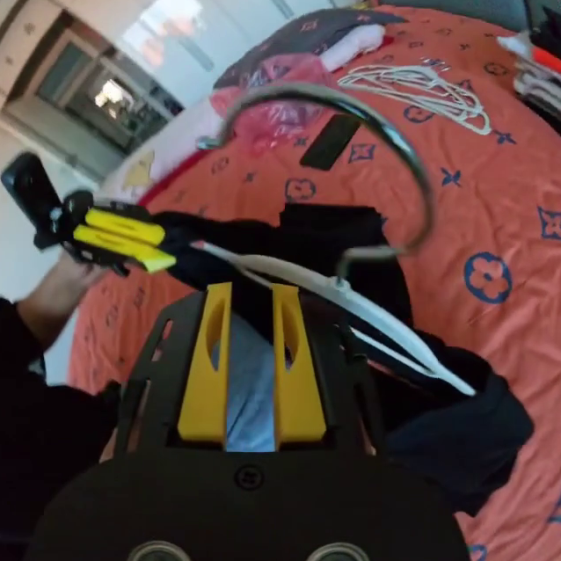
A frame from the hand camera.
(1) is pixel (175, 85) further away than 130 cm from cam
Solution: yep
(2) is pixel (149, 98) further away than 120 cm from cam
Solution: yep
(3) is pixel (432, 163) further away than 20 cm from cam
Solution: yep
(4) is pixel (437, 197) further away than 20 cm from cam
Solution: yep
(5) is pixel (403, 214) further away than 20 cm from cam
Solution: yep
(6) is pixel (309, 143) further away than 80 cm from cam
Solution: nope
